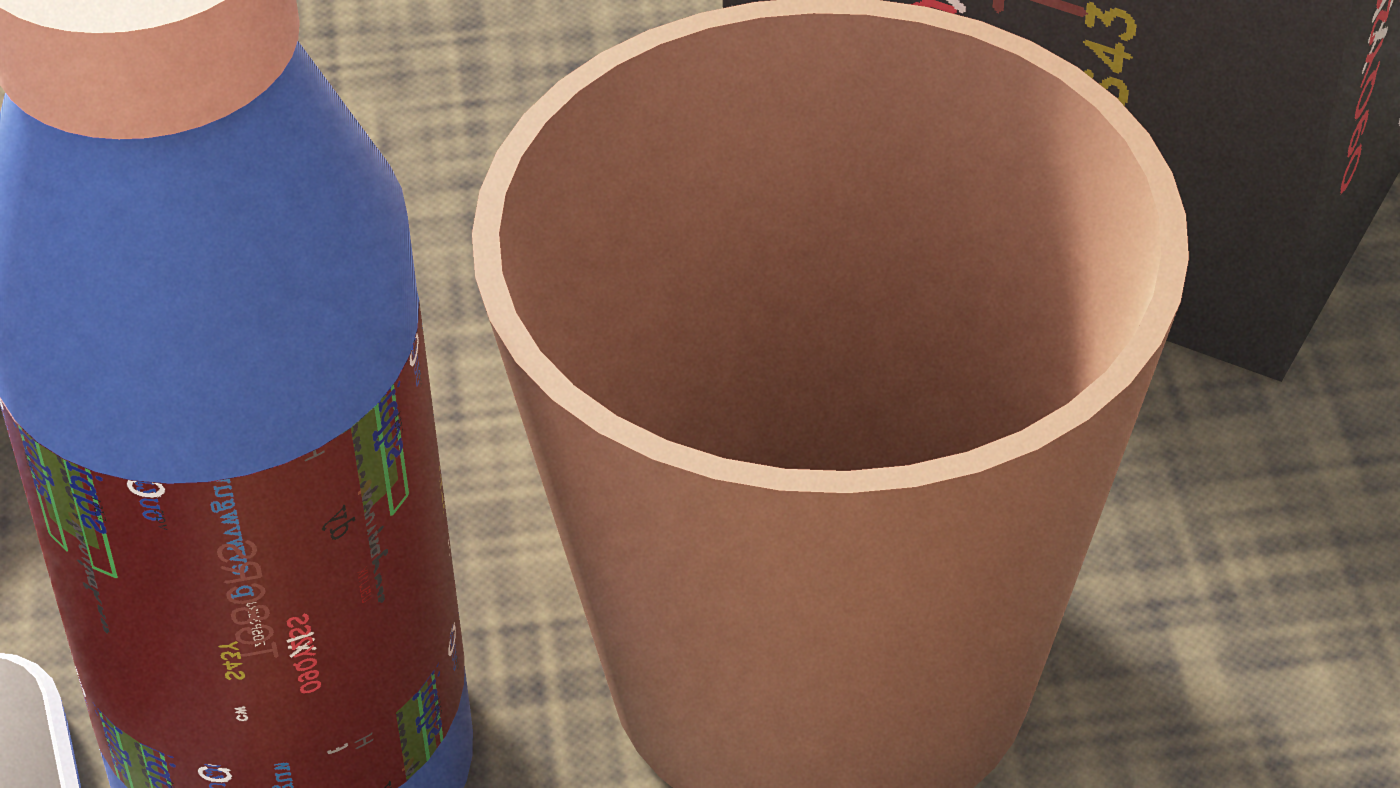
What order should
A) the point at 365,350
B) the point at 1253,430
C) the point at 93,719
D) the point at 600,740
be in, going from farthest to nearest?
the point at 1253,430
the point at 600,740
the point at 93,719
the point at 365,350

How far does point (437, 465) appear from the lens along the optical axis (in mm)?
331

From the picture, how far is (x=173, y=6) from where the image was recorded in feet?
0.875

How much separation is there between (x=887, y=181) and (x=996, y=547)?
0.065m

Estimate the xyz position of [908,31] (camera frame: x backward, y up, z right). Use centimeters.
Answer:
(-34.6, 4.3, 2.5)

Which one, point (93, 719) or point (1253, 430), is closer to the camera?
point (93, 719)

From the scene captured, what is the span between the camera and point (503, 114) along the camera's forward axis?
454 mm

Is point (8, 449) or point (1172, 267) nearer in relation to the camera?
point (1172, 267)

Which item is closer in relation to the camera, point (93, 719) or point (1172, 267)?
point (1172, 267)

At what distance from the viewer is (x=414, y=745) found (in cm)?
34.6

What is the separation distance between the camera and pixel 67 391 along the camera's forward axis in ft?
0.954

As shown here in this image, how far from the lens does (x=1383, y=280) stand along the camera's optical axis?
425 millimetres

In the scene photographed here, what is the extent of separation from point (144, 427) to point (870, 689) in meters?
0.090

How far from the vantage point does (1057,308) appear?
0.351m

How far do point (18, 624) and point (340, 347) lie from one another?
0.368 feet

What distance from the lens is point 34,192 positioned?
28.3cm

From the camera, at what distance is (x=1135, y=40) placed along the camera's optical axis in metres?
0.382

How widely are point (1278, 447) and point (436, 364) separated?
120mm

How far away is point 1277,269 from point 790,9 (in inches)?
3.51

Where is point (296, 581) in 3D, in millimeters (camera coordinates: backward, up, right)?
(-312, -20, -44)

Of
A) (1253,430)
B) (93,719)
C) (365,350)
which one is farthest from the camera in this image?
(1253,430)

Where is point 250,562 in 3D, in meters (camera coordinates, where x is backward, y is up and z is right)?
(-0.308, -0.018, -0.048)
